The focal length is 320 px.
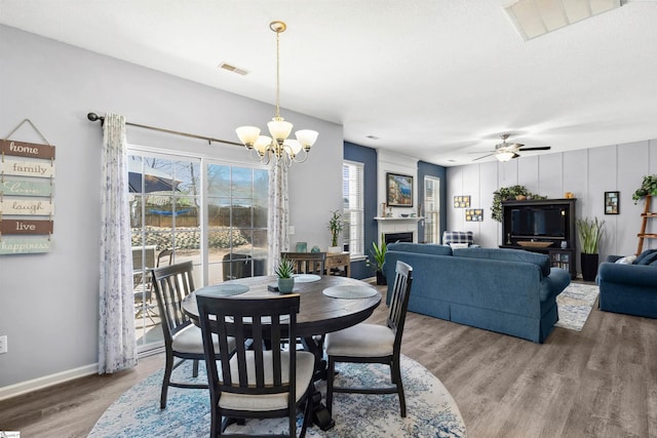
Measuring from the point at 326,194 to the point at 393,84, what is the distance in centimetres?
191

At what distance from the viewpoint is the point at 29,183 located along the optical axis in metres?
2.57

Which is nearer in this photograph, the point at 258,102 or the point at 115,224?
the point at 115,224

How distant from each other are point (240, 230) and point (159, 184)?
1.05m

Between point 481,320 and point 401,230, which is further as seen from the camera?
point 401,230

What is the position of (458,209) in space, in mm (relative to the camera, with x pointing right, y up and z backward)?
(3629, 258, -8977)

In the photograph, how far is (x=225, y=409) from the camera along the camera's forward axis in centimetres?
163

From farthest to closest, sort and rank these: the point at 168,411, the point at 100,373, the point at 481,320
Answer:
the point at 481,320, the point at 100,373, the point at 168,411

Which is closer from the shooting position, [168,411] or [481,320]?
[168,411]

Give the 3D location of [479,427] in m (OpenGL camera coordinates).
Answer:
(0.98, -1.35, -2.08)

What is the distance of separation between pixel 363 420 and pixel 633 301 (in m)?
4.25

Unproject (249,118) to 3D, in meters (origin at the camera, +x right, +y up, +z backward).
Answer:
(-0.97, 1.25, -3.98)

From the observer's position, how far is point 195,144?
3502 mm

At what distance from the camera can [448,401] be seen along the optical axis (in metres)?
2.36

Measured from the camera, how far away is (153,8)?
226 cm

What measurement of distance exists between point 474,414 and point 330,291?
1288mm

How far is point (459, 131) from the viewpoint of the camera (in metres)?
5.45

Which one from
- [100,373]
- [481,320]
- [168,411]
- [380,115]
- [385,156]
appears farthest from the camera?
[385,156]

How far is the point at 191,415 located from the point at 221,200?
87.6 inches

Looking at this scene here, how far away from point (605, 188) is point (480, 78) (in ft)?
17.8

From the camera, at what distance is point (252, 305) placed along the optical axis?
4.94 ft

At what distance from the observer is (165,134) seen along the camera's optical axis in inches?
129

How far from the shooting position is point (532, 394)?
244cm
